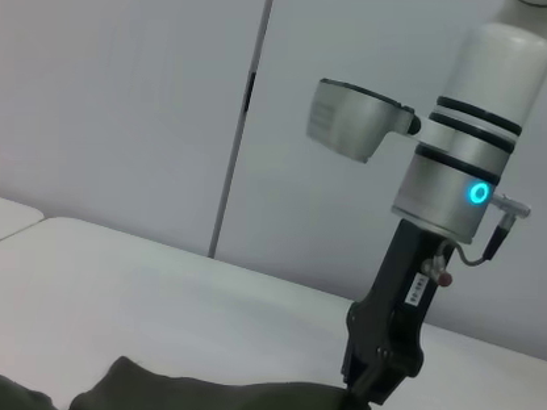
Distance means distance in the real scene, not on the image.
Distance (point (392, 192), point (141, 375)): 335 mm
point (400, 174) distance from lens: 781 mm
point (392, 192) depth estimate: 786 mm
lens-to-point (295, 238) distance: 813 mm
closer to camera (point (543, 335) vs point (141, 375)): point (141, 375)
spatial distance point (295, 238) to point (543, 335): 258 mm
point (400, 174) / point (107, 360) distance: 346 mm
range to point (107, 360): 580 mm
